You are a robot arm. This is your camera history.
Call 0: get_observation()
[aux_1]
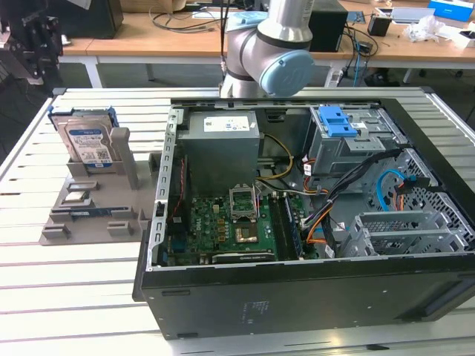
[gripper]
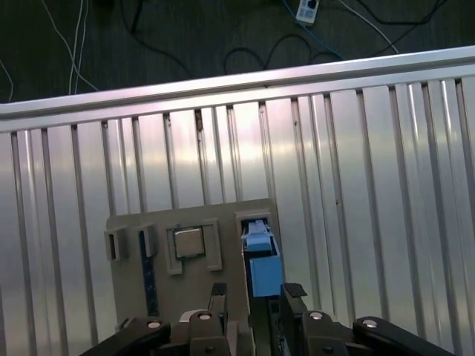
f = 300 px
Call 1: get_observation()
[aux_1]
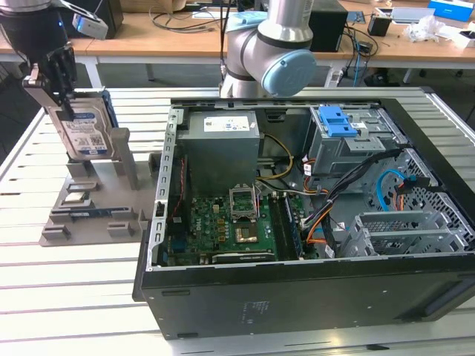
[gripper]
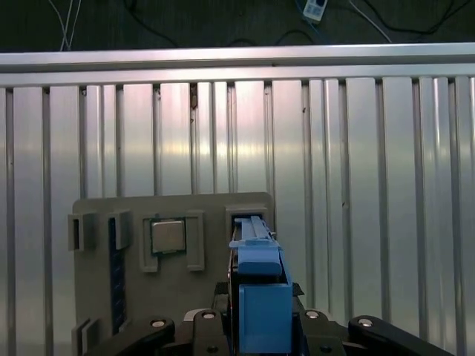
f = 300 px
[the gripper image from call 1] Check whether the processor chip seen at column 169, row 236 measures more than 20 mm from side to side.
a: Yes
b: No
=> a
